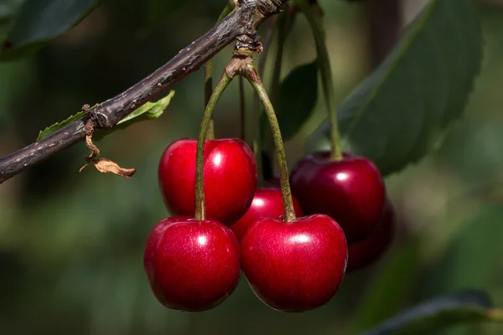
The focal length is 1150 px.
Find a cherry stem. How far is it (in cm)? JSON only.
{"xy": [256, 101], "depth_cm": 29.2}
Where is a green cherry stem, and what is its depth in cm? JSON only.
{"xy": [277, 141], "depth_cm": 24.7}
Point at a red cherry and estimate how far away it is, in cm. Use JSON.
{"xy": [294, 261], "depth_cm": 24.5}
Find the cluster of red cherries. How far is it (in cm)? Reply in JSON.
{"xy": [263, 228], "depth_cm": 24.9}
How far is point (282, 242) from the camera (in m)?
0.246
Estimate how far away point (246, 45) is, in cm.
24.4
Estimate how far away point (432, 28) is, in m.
0.341
